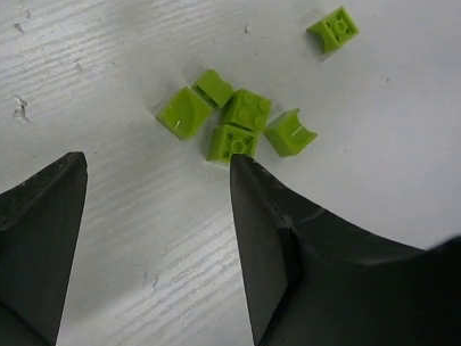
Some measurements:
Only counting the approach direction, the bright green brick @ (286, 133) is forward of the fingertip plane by 39 mm.
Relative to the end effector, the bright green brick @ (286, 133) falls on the right.
